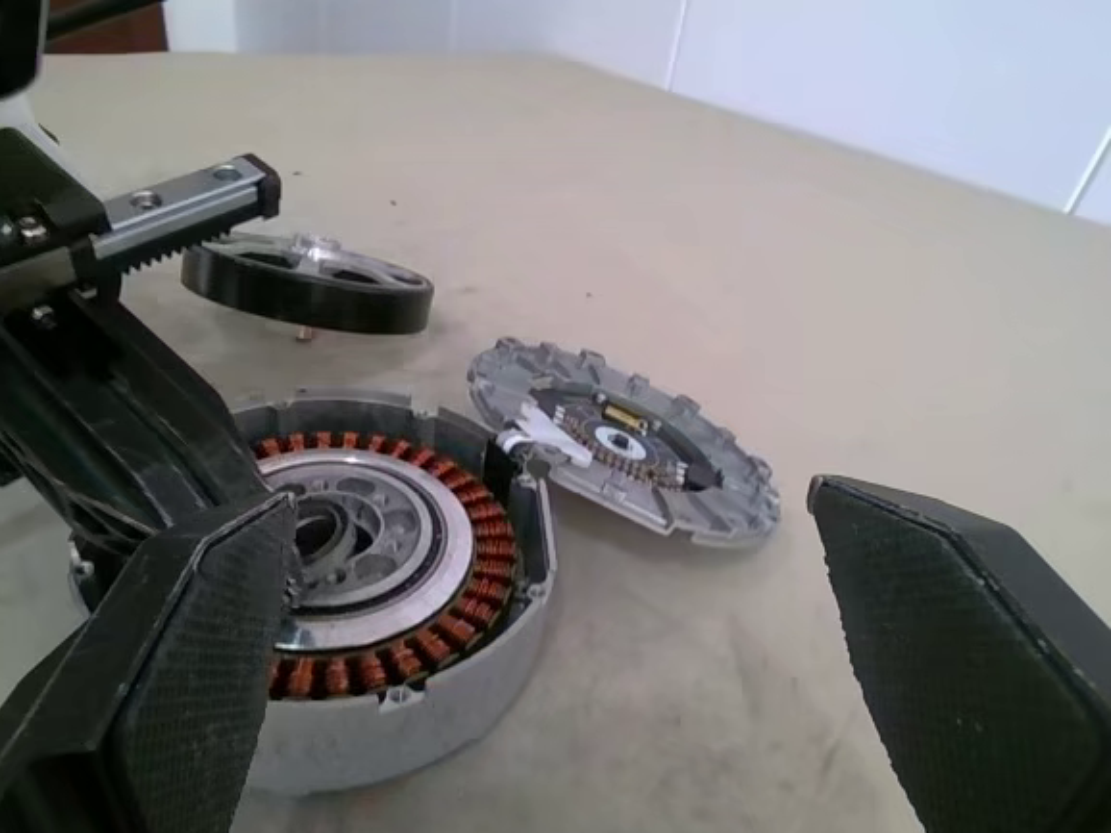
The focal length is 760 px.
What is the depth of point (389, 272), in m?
0.231
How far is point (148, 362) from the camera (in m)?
0.126
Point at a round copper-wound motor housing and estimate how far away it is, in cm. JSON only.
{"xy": [370, 710], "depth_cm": 9.8}
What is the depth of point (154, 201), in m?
0.145
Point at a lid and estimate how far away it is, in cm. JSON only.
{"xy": [625, 443], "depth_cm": 17.8}
